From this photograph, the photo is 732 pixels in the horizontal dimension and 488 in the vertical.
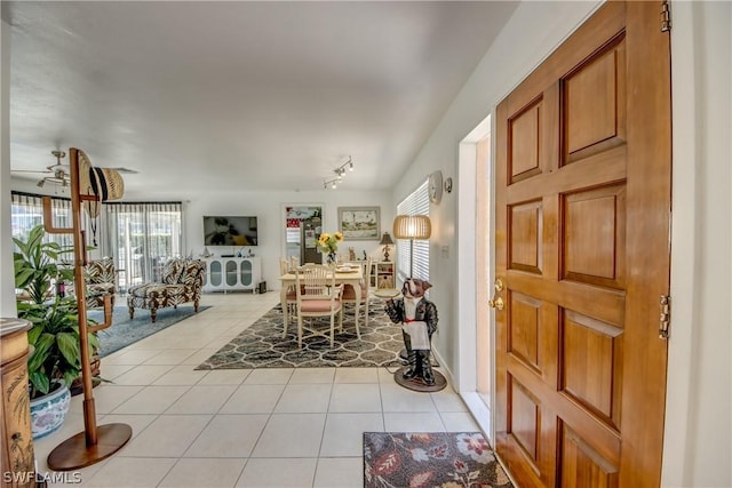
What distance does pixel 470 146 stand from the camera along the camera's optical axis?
7.45ft

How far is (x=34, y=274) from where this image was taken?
79.8 inches

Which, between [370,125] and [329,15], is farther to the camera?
[370,125]

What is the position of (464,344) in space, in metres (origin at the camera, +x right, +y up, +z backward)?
(0.77, -0.78, -2.31)

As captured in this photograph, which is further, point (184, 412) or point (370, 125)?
point (370, 125)

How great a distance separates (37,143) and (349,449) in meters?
4.58

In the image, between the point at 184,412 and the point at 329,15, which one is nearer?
the point at 329,15

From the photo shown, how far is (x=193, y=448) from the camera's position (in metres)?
1.79

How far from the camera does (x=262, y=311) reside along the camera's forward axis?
515 centimetres

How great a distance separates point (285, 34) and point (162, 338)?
3.84 meters

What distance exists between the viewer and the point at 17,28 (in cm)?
153

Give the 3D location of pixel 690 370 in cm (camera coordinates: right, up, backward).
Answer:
(74, -29, -68)

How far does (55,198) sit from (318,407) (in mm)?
6901

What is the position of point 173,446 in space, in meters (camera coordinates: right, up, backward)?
(-1.17, -1.23, -1.81)

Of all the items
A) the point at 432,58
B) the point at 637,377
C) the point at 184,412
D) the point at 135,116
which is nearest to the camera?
the point at 637,377

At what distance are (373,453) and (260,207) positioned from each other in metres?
6.38

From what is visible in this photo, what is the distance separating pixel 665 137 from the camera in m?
0.73

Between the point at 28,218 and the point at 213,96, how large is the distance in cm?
561

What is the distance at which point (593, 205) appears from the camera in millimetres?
982

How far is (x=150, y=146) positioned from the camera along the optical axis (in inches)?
141

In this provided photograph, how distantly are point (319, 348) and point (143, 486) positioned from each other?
197cm

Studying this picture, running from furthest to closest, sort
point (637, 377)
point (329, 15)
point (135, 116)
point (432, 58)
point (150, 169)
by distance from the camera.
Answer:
point (150, 169) > point (135, 116) > point (432, 58) > point (329, 15) > point (637, 377)

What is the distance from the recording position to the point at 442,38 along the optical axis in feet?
5.34
